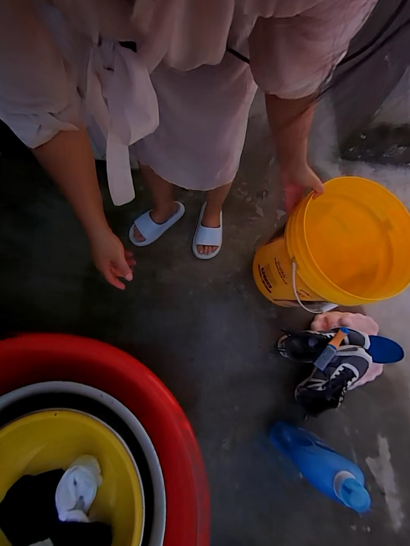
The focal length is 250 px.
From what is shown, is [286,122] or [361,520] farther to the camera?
[361,520]

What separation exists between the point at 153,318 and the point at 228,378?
348 mm

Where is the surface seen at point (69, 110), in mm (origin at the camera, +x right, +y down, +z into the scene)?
(-187, -225, 347)

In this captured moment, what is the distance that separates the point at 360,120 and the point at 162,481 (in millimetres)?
1331

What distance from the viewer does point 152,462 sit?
1.638ft

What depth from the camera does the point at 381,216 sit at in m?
0.669

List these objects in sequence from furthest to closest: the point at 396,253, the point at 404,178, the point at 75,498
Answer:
the point at 404,178 > the point at 396,253 > the point at 75,498

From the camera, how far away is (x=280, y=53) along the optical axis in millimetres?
311

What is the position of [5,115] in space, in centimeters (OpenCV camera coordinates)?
(-24.8, -19.6, 31.3)

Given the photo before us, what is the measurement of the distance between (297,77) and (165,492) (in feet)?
2.369

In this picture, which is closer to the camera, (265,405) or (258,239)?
(265,405)

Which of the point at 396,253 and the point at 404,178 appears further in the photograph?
the point at 404,178

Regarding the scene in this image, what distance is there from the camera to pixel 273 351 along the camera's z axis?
35.89 inches

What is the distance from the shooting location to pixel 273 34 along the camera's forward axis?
0.302 m

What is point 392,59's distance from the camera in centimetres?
82.7

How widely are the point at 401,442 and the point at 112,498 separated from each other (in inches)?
38.00

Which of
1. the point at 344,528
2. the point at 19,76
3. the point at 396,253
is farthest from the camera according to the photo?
the point at 344,528

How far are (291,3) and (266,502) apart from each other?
111.2 cm

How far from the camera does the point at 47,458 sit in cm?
57.2

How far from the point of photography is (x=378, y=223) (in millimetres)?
672

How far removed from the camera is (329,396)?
2.519 feet

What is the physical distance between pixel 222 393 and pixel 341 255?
60.1cm

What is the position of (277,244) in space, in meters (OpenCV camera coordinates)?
(0.202, -0.081, 0.704)
